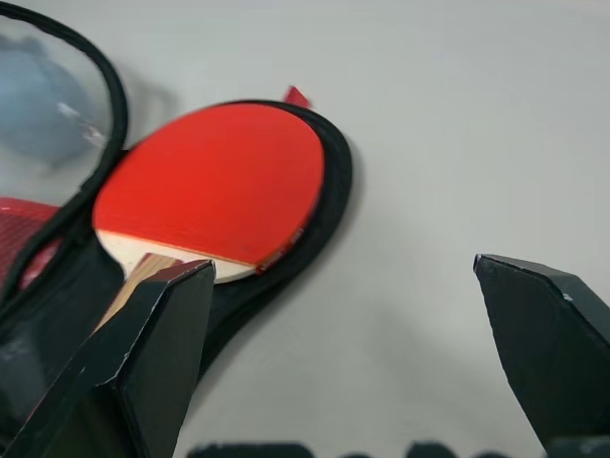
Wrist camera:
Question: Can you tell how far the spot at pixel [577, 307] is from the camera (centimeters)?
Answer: 6.8cm

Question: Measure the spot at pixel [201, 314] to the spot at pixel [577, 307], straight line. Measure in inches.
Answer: 3.0in

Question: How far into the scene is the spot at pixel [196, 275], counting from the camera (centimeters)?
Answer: 8.9cm

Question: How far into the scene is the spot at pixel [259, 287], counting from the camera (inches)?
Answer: 8.3in

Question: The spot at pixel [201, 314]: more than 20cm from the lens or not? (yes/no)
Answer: no

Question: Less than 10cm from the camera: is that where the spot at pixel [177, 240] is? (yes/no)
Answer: no

